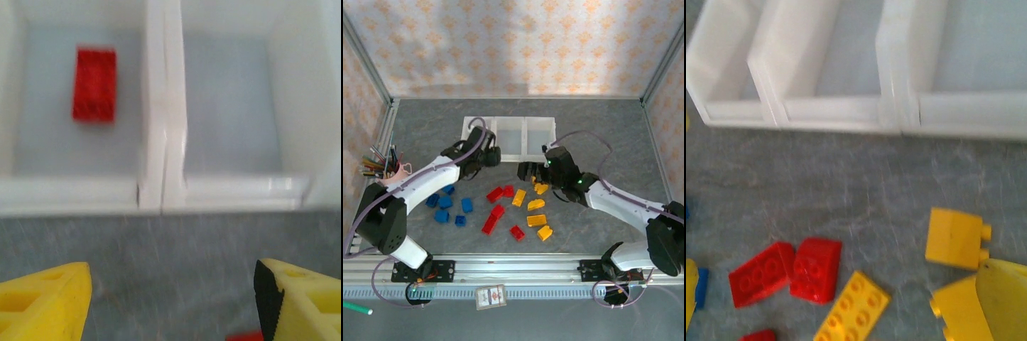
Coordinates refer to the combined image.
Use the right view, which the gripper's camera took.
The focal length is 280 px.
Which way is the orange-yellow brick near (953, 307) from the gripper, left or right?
Right.
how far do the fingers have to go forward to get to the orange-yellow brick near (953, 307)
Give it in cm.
3.7 centimeters.
